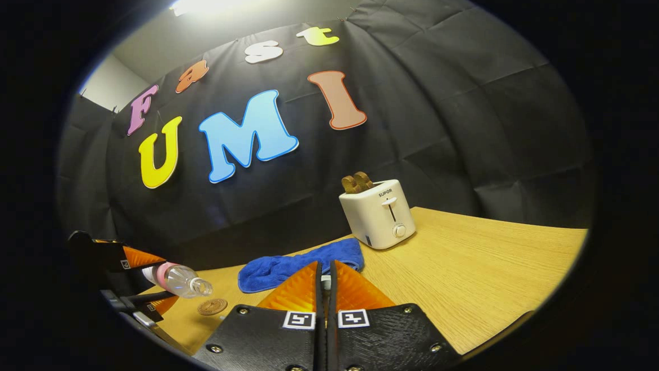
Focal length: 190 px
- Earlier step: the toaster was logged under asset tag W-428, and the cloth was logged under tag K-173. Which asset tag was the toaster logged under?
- The toaster was logged under asset tag W-428.
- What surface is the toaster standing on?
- A light wooden table
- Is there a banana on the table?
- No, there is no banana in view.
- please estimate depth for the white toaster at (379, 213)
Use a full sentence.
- The estimated depth of the white toaster at (379, 213) from the camera is 0.373m.
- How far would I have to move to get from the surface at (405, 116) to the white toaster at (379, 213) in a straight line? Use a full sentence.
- The distance of the surface at (405, 116) from the white toaster at (379, 213) is about 0.518m.
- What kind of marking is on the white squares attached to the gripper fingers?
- Black blocky marker patterns
